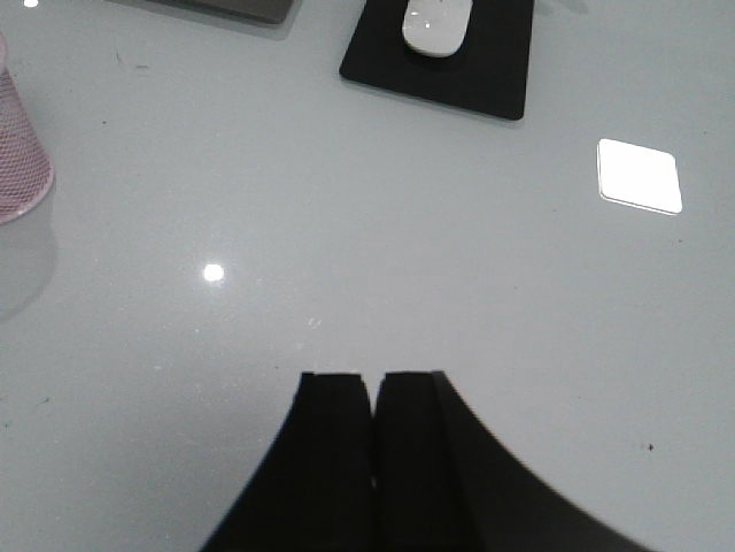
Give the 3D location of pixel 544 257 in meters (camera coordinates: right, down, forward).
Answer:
(0.130, -0.004, 0.408)

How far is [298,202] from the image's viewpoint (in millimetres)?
406

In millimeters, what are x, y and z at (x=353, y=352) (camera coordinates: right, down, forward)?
(-7, 55, 346)

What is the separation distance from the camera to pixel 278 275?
14.57 inches

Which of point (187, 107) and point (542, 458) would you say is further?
point (187, 107)

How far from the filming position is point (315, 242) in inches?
15.31

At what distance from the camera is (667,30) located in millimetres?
600

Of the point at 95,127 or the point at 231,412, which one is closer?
the point at 231,412

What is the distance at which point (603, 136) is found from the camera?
0.491 m

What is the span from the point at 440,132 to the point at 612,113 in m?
0.168

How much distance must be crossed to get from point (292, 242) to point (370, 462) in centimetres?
30.5

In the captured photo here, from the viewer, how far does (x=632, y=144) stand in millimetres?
490

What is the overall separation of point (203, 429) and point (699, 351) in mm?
320

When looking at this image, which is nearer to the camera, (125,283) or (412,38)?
(125,283)

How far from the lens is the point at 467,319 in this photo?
0.371 metres

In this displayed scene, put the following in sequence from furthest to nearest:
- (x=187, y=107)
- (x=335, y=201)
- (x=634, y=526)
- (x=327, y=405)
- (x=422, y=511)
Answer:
(x=187, y=107) > (x=335, y=201) > (x=634, y=526) > (x=327, y=405) > (x=422, y=511)

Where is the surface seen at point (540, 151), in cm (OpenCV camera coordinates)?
(14.6, -9.2, 47.0)

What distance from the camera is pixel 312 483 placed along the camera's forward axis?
3.12 inches

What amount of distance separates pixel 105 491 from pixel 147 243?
0.502 feet

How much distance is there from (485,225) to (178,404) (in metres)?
0.242

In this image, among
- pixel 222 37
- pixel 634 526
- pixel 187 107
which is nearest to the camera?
pixel 634 526

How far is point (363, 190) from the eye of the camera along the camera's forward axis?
42.1 cm

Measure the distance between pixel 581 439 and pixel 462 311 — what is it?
10.3cm
